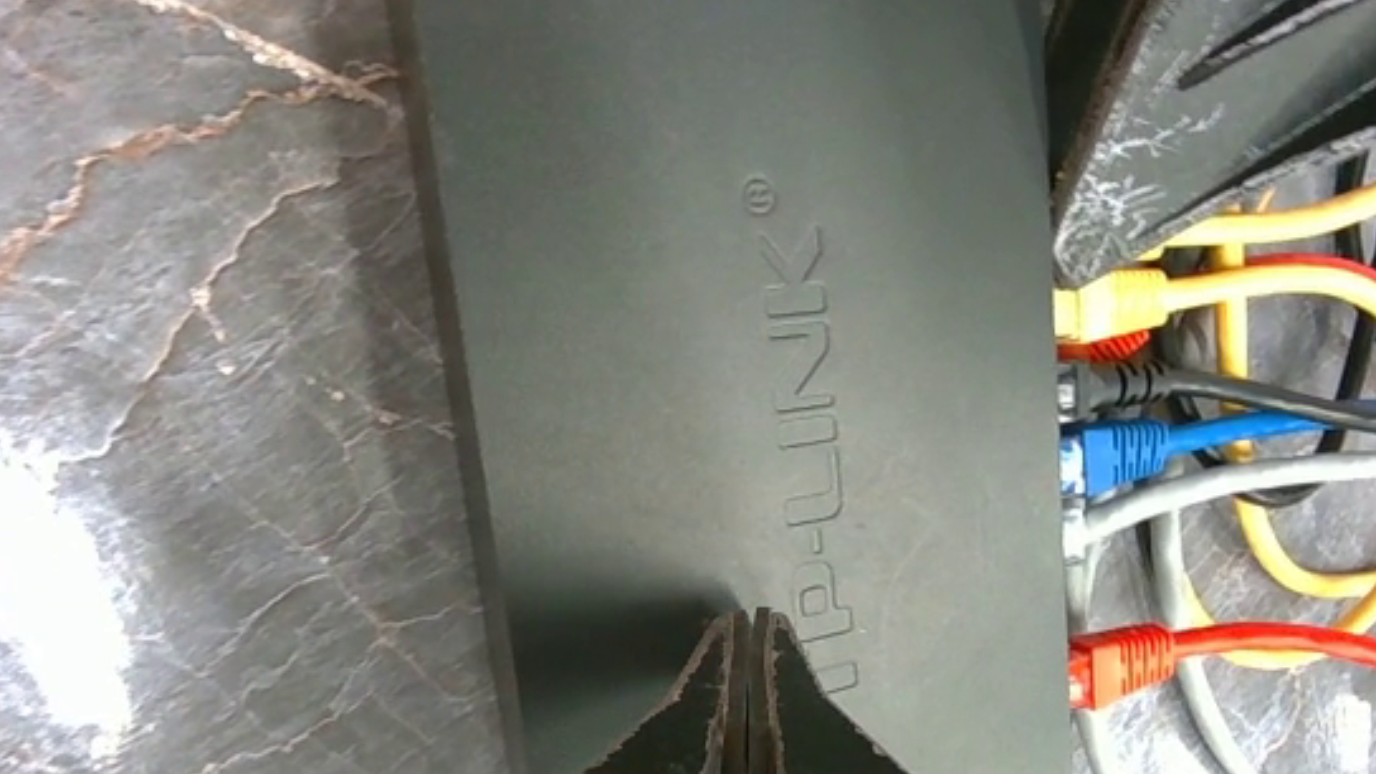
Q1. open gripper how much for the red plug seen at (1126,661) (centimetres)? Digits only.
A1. 1.3

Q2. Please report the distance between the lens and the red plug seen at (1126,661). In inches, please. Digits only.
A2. 7.7

